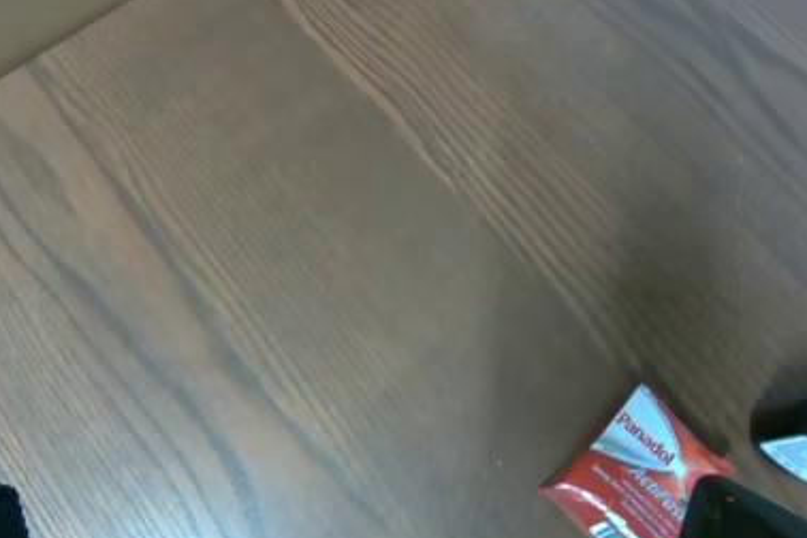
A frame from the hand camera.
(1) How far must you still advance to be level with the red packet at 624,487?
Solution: 9.1 inches.
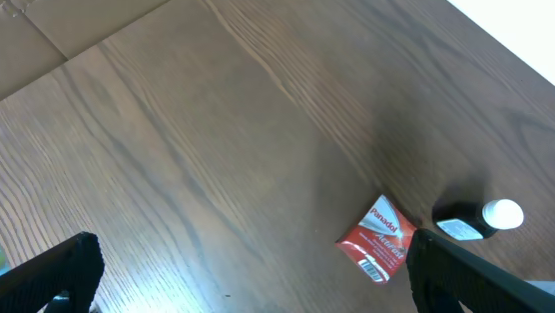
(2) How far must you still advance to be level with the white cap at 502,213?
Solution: 7.7 inches.
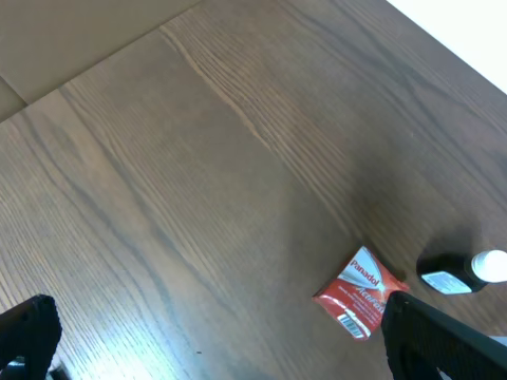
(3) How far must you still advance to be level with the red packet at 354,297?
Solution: 9.1 inches.
